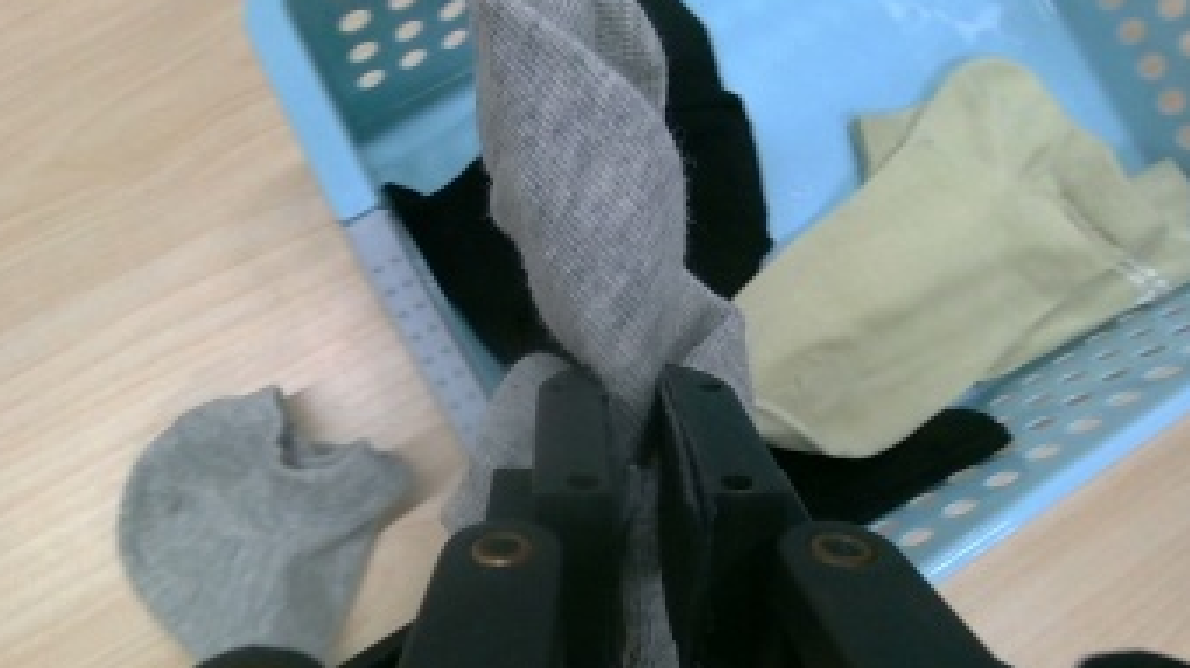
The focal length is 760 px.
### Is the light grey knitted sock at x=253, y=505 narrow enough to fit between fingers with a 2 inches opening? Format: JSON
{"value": false}

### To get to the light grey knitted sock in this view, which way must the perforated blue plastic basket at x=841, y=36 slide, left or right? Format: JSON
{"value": "left"}

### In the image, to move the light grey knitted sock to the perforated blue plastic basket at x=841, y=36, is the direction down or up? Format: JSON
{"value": "up"}

